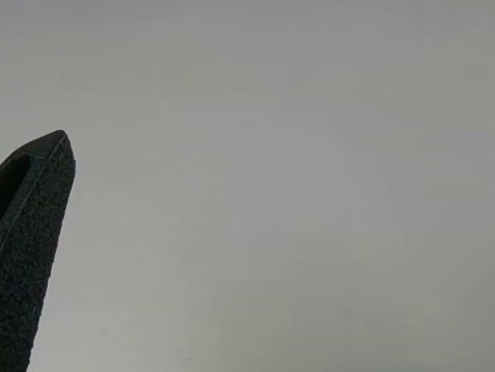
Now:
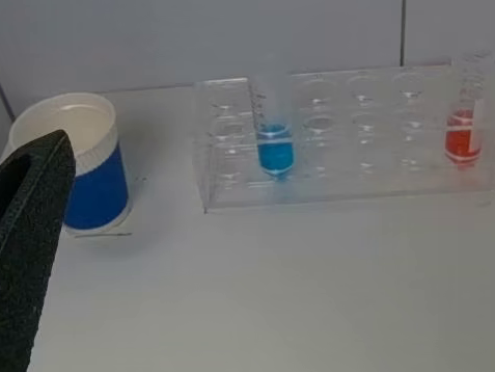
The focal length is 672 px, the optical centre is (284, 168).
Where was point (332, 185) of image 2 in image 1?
out of view
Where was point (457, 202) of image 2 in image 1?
out of view
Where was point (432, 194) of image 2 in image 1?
out of view
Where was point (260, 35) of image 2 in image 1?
out of view
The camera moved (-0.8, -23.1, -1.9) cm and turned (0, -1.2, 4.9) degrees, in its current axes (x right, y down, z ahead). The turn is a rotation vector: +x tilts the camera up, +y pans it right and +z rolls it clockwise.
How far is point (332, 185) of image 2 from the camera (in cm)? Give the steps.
Match in image 1: out of view, so can't triangulate
Depth ≈ 55.1 cm
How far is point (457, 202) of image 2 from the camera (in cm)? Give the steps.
Match in image 1: out of view, so can't triangulate
Depth ≈ 52.6 cm
